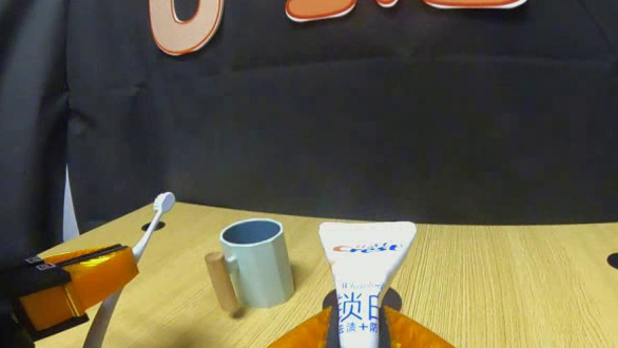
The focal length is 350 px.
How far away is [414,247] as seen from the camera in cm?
45.4

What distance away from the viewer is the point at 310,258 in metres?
0.463

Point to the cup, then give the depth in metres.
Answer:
(256, 261), 0.340 metres

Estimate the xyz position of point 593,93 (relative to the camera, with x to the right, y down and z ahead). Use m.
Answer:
(0.371, -0.121, 0.318)

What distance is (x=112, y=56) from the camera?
703 mm

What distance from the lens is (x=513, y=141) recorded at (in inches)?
15.99

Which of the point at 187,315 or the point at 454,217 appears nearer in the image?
the point at 187,315

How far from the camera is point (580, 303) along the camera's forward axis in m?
0.251

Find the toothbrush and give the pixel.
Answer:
(100,328)

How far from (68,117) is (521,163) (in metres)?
1.013

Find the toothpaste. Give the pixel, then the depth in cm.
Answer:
[363, 293], 13.9 cm

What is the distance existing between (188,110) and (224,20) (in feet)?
0.730

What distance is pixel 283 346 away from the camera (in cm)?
11.0

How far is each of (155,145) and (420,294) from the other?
681mm

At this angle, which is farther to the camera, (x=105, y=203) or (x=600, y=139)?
(x=105, y=203)

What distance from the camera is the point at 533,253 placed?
0.372m

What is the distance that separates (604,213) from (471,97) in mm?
310

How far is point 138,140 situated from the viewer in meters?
0.764

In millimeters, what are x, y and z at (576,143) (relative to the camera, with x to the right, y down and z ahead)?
(367, -45, 360)

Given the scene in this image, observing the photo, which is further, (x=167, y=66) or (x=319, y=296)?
(x=167, y=66)
